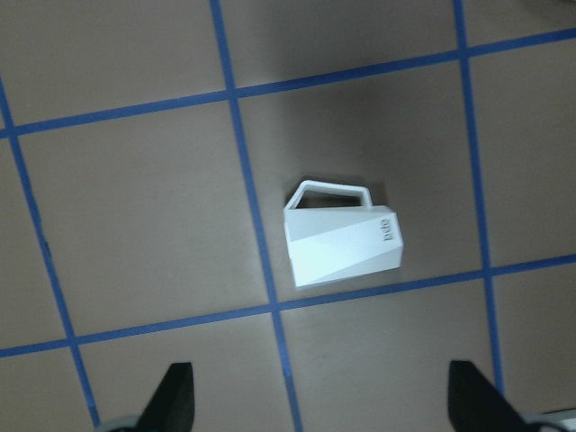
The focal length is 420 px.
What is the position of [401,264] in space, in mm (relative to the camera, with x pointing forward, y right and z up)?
(465, 123, -55)

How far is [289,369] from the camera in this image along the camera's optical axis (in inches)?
19.19

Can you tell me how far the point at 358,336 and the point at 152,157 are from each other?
11.96 inches

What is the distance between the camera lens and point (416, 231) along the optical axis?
45.9 centimetres

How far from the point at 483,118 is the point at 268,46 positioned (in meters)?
0.24

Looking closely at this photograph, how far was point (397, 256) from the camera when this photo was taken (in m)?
0.40

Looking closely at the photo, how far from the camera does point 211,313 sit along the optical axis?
474mm

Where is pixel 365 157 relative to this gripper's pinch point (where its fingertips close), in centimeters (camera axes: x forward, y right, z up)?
(28.3, 6.7, 12.0)

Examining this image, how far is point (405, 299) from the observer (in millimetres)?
473

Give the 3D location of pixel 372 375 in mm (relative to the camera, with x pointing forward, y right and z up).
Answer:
(490, 94, -189)

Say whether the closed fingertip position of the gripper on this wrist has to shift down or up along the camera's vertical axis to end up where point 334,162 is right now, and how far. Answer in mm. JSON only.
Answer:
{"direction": "up", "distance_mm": 115}

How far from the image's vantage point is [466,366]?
13.7 cm

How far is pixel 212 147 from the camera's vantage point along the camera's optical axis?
44.0cm

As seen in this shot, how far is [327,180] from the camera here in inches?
17.62

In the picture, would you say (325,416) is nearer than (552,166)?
No

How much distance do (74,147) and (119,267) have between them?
138 mm

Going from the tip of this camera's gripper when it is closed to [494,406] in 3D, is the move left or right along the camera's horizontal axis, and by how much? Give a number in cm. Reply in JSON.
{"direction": "right", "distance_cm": 4.4}

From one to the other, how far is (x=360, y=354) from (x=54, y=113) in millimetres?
426

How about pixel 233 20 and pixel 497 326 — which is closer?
pixel 233 20

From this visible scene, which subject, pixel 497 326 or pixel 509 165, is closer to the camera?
pixel 509 165

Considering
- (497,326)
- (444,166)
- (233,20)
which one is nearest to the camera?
(233,20)

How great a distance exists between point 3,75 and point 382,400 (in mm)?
549

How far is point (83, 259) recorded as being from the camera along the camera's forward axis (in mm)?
462

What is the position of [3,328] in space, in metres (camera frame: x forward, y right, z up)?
(0.476, -0.332, -0.130)

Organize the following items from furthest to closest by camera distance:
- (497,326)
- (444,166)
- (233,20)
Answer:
(497,326)
(444,166)
(233,20)

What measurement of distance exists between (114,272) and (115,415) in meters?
0.18

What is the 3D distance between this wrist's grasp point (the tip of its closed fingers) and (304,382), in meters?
0.36
